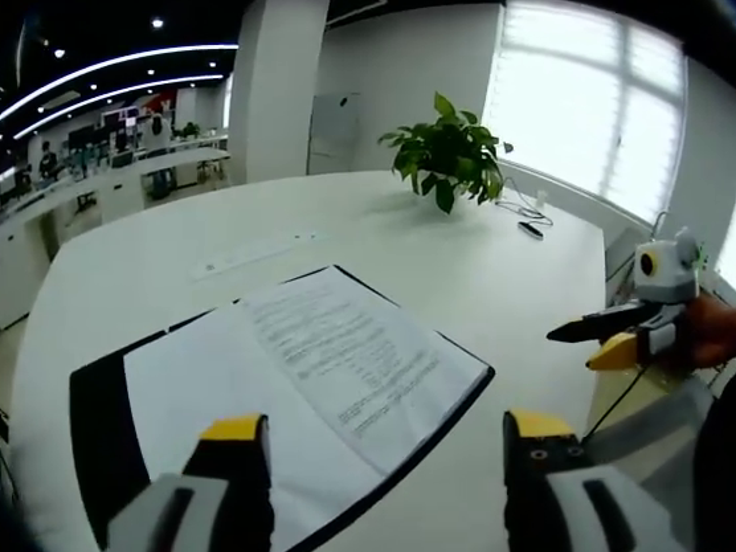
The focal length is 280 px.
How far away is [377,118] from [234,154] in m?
1.574

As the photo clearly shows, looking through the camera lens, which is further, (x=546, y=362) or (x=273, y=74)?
(x=273, y=74)

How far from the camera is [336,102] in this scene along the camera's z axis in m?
2.917

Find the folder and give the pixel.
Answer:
[98, 428]

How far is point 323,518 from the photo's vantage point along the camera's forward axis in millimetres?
150

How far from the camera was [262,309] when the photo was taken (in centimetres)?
35.8

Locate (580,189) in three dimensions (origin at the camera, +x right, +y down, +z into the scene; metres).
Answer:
(1.670, -0.716, 1.670)

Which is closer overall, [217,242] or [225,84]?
[217,242]

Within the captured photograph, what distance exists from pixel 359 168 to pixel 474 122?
2.517 meters

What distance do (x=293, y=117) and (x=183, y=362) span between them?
2.887m

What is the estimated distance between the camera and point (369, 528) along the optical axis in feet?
0.497

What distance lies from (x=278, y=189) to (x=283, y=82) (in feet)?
6.938

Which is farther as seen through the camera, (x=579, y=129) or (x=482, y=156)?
(x=579, y=129)

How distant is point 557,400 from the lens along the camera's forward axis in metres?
0.266

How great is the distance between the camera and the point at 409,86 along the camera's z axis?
2.351 meters

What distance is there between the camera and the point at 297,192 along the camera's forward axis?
2.953 ft

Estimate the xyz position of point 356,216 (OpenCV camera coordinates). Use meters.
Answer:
(-0.031, -0.159, 0.735)

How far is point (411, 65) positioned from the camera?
225.2 centimetres
